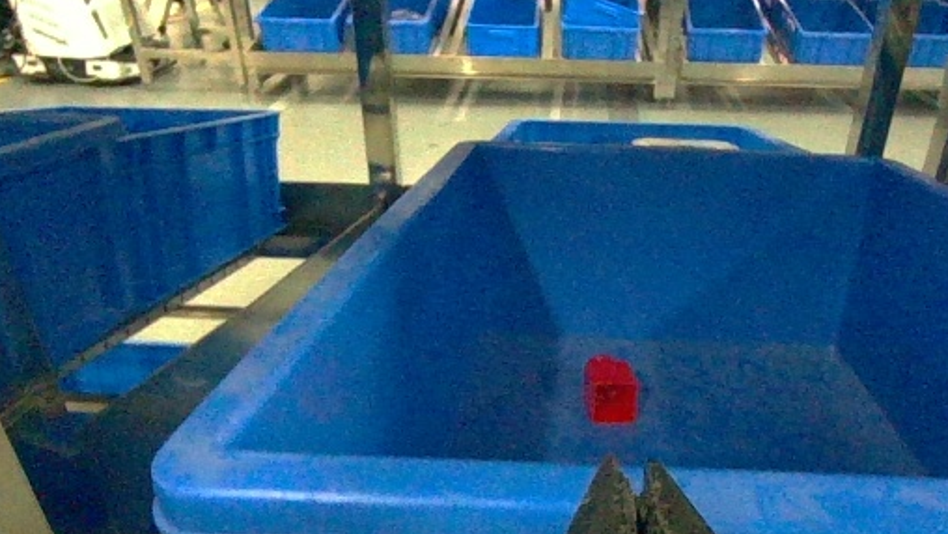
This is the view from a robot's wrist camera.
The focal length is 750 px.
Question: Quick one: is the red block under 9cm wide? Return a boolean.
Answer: True

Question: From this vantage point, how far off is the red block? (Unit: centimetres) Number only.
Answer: 53.2

